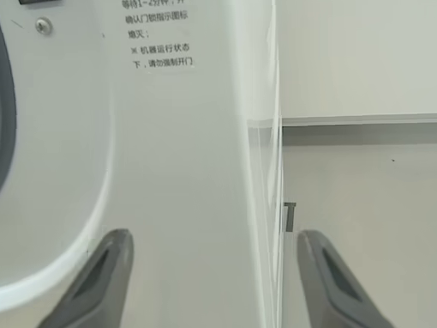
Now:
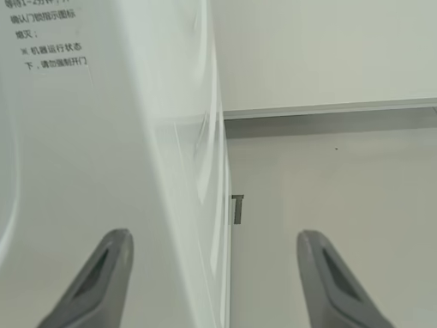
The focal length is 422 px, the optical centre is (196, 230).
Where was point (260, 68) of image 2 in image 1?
[319, 75]
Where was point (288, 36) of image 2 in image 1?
[351, 44]
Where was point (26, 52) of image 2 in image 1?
[135, 52]
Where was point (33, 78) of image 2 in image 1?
[139, 77]
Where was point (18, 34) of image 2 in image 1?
[130, 34]
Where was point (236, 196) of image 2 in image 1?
[288, 203]
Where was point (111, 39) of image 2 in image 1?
[219, 40]
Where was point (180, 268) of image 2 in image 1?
[254, 270]
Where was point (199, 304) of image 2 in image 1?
[266, 308]
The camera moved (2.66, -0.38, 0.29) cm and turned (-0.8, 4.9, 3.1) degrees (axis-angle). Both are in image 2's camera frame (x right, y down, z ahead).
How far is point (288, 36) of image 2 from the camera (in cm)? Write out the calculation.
Same point in image 1: (351, 44)
Lens distortion: small
With the camera's turn undone = (351, 44) rotated by (0.8, -4.9, -3.1) degrees = (302, 35)
Disparity in x = 302 - 288 = 14 px
Pixels from centre = 302 - 196 = 106 px
Depth = (focal length * move right - pixels from centre * move ahead) / disparity = (422 * 2.66 - 106 * 0.29) / 14 = (1122.52 - 30.74) / 14 = 1091.78 / 14 = 78.0 cm
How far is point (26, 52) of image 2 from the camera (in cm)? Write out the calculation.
Same point in image 1: (135, 52)
Lens distortion: small
With the camera's turn undone = (135, 52) rotated by (0.8, -4.9, -3.1) degrees = (87, 47)
Disparity in x = 87 - 26 = 61 px
Pixels from centre = 87 - 196 = -109 px
Depth = (focal length * move right - pixels from centre * move ahead) / disparity = (422 * 2.66 - (-109) * 0.29) / 61 = (1122.52 - (-31.61)) / 61 = 1154.13 / 61 = 18.9 cm
